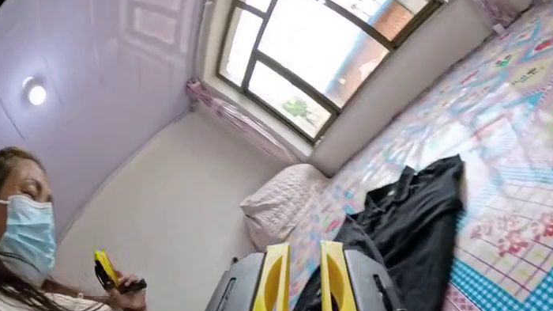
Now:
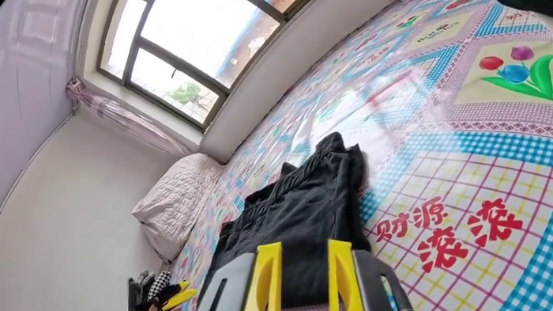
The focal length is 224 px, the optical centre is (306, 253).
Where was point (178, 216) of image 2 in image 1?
[282, 216]
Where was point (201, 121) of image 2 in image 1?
[312, 135]
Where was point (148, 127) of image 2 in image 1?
[263, 134]
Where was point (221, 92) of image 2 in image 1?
[333, 111]
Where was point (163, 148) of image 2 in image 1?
[274, 154]
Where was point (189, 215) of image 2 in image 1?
[291, 218]
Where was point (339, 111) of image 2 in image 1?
[446, 141]
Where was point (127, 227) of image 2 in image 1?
[232, 218]
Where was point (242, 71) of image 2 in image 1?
[353, 93]
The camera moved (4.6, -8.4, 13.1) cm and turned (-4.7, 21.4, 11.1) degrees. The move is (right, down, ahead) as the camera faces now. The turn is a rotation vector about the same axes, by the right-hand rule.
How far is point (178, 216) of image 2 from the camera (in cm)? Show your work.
In image 1: (282, 216)
Lens distortion: too large to triangulate
Depth ≈ 203.7 cm
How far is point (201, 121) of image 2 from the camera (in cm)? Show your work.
In image 1: (312, 135)
Lens distortion: too large to triangulate
Depth ≈ 223.7 cm
